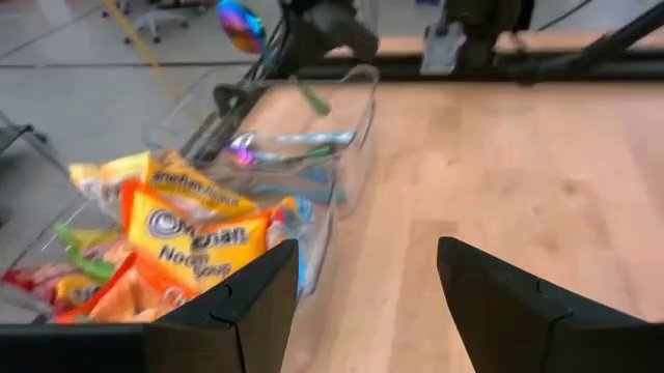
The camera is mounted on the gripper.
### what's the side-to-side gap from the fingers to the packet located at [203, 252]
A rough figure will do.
left 10 centimetres

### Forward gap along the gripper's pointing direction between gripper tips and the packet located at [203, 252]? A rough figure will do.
11 centimetres

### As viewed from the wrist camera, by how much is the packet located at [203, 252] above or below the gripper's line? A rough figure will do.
down 7 centimetres

